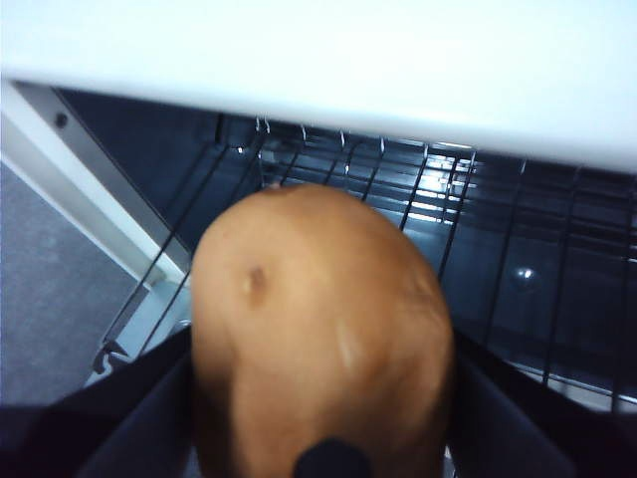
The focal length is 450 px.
The z-distance from the camera to the potato seen at (318, 338) is 8 cm.
The estimated depth of pixel (35, 432) from the camera is 6 cm.
Seen from the camera, pixel (527, 135) lies at a depth of 8 cm.
Comparing pixel (506, 282) with pixel (136, 135), the nearer to the camera is pixel (136, 135).
Comparing pixel (143, 113) with pixel (507, 418), the nearer to the camera is pixel (507, 418).
The distance from the camera to pixel (229, 260) is 9 cm.
